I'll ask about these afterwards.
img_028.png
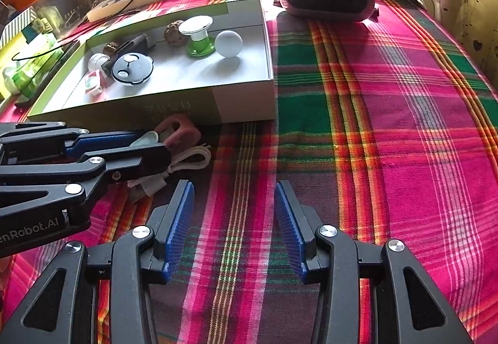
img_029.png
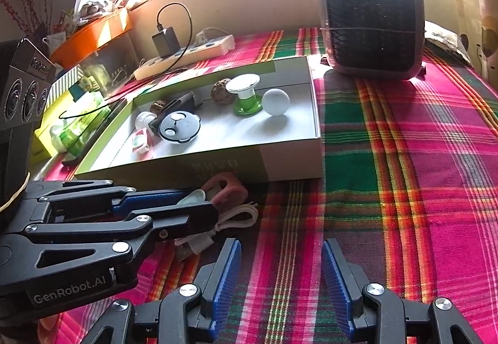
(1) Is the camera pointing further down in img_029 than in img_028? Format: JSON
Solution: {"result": "no"}
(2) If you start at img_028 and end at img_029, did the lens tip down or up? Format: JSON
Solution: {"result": "up"}
